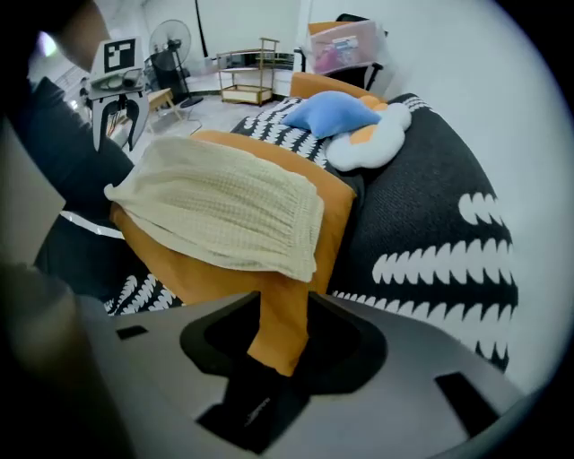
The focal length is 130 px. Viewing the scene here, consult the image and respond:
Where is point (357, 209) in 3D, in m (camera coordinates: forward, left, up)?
(0.333, -0.188, 0.046)

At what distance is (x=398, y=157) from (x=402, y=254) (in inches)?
10.17

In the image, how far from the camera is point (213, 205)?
0.537 feet

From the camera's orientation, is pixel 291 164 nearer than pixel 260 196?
No

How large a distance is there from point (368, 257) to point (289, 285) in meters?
0.144

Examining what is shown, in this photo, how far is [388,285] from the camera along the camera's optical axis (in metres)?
0.143

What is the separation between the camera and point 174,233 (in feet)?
0.483

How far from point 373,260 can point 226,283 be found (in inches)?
8.68

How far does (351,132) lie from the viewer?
0.398 metres

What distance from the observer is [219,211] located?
163 mm

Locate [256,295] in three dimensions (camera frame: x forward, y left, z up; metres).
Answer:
(0.093, 0.022, -0.051)

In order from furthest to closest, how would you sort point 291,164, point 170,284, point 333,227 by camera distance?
point 291,164
point 333,227
point 170,284

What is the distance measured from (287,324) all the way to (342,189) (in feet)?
0.922

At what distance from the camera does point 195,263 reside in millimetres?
155

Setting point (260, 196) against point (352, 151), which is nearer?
point (260, 196)

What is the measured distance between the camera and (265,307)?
155mm

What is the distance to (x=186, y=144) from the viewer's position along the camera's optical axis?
17.5 cm
